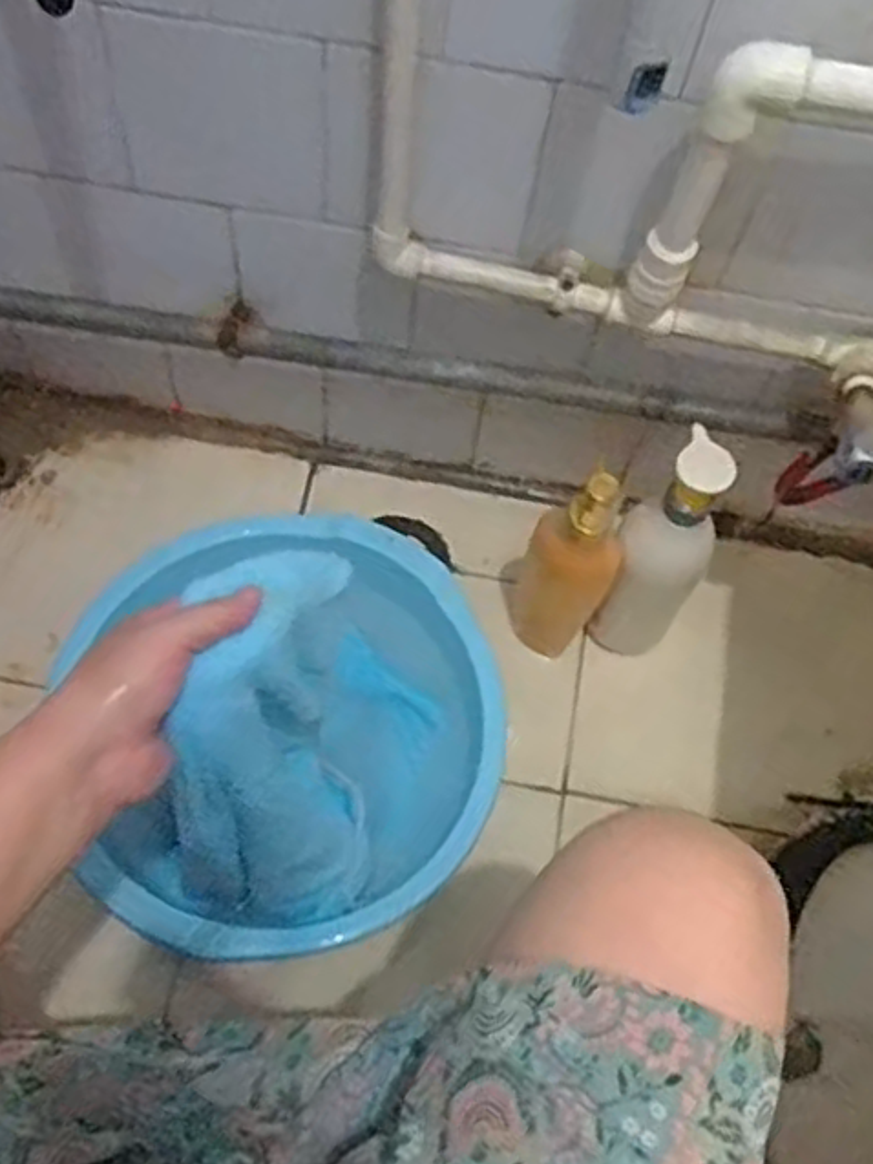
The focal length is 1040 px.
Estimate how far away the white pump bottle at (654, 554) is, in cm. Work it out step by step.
Endpoints: (703, 426), (625, 656)
Actual size ≈ 20.8 cm
Size in pixels = √((703 - 625)² + (656 - 426)²) = 243 px
Distance = focal length × actual size / size in pixels = 1040 × 20.8 / 243 = 89.0 cm
